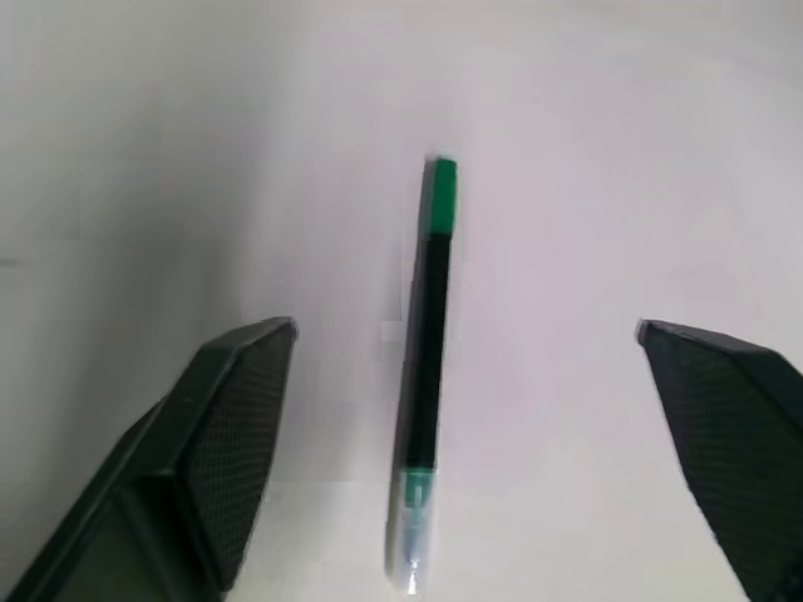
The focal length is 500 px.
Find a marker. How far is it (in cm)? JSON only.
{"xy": [427, 364], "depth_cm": 16.3}
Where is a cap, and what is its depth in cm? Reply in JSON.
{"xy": [414, 537], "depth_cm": 14.2}
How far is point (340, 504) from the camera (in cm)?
13.8
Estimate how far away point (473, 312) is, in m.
0.175
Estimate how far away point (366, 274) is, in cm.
16.9
